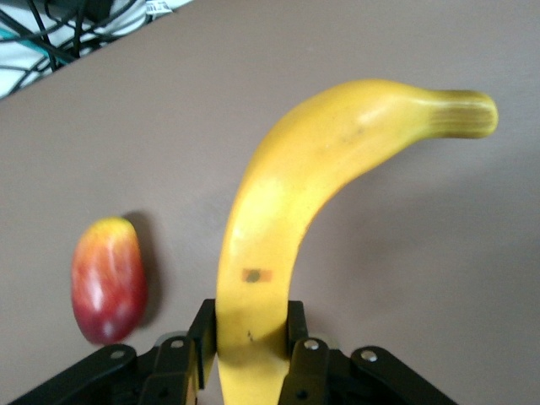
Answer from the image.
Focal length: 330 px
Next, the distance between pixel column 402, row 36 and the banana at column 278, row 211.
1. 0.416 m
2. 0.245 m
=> 2
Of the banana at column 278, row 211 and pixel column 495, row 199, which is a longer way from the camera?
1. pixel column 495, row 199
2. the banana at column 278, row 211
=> 1
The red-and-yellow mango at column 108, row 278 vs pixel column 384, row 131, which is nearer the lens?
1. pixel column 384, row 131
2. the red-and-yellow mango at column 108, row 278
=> 1
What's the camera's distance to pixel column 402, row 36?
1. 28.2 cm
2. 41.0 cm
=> 1
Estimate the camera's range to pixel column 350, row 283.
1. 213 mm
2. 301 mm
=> 2
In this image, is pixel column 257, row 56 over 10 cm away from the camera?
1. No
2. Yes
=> 2
